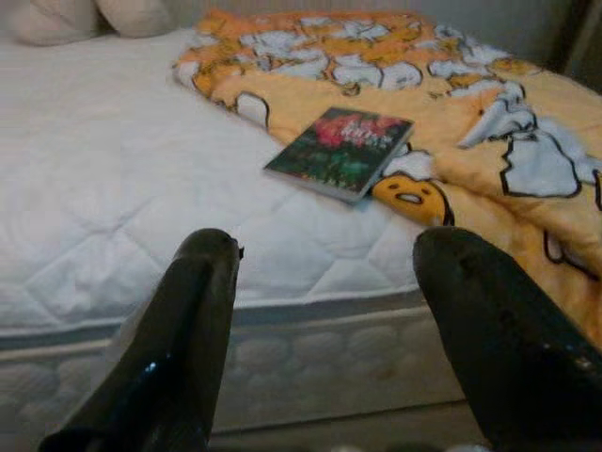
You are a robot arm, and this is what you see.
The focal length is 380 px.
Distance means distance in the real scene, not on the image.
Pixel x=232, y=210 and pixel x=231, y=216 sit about 0.010 m from each other.
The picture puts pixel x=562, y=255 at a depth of 0.407 m.
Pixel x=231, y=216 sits 0.463 m from the camera.
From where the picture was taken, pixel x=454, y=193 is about 0.435 m away.
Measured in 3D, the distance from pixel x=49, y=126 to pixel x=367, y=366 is 0.667 m.
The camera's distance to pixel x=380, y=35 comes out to 1.054 m.
